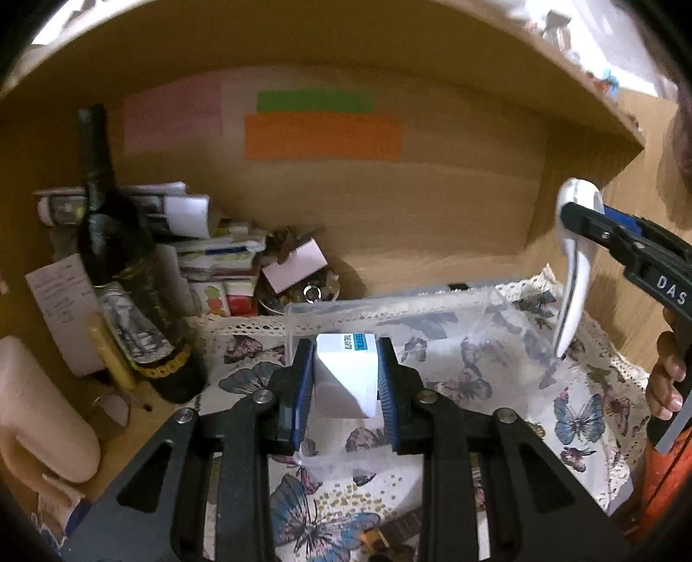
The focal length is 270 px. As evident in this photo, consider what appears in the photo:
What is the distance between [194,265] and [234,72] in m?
0.233

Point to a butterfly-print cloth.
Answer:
(575, 411)

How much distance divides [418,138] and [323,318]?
26.8cm

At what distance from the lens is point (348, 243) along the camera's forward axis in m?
0.382

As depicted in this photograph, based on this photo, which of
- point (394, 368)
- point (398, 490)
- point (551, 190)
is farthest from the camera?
point (551, 190)

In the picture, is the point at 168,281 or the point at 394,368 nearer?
the point at 394,368

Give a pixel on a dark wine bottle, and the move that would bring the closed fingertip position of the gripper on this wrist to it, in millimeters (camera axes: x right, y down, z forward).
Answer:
[117,268], offset (-165, -42, 9)

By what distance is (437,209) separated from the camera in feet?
1.260

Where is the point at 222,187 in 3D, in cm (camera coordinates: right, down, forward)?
(-15.7, -11.7, 29.9)

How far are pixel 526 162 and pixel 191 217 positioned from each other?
0.510 meters

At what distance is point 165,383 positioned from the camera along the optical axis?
19.9 cm

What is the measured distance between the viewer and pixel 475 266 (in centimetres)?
46.1

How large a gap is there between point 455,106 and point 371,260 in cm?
27.0

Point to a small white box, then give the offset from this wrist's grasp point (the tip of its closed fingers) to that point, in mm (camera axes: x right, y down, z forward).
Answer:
[346, 376], offset (1, 7, -21)

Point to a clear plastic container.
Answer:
(389,309)

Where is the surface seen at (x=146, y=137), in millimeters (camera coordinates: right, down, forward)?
(-255, -182, 230)

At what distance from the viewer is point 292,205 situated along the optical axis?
33.6 centimetres

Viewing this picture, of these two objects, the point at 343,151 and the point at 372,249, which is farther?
the point at 372,249

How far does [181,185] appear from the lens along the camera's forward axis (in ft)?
0.585

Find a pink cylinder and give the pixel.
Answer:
(39,415)

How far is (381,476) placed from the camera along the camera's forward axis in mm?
175

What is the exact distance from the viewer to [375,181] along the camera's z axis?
342 mm
